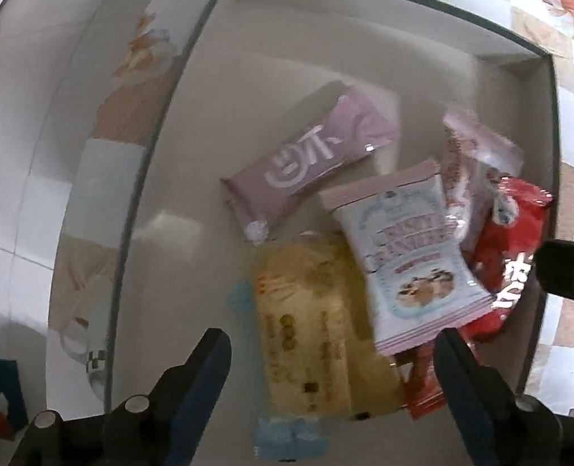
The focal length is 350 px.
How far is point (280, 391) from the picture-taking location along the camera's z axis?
0.14 meters

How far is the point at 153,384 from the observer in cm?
17.6

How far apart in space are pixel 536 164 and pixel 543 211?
0.126 feet

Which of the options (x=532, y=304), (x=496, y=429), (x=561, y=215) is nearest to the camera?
(x=496, y=429)

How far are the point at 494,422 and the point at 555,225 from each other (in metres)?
0.13

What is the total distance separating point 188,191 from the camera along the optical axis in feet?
0.59

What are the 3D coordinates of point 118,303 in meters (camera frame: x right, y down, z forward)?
(-0.081, 0.032, 0.149)

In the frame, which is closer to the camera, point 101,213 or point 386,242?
point 386,242

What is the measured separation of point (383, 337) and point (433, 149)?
0.11m

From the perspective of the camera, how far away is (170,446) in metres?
0.06

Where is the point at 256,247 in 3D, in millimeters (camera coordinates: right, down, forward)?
(-16, 7, 176)

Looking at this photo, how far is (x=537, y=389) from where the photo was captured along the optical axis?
0.17m

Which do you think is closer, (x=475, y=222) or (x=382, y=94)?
(x=475, y=222)

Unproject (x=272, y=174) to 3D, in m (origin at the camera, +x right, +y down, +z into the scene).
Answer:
(-0.007, -0.028, 0.167)

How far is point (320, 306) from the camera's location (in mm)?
144

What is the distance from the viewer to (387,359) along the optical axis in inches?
5.80

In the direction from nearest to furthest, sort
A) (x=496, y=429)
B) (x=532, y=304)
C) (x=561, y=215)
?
1. (x=496, y=429)
2. (x=532, y=304)
3. (x=561, y=215)

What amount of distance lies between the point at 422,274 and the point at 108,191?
0.575 feet

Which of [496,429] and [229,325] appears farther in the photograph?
[229,325]

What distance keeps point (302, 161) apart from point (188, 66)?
80 millimetres

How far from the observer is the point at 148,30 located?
19.4 cm

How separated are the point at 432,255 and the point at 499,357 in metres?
0.08

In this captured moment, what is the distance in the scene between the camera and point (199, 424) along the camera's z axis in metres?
0.08
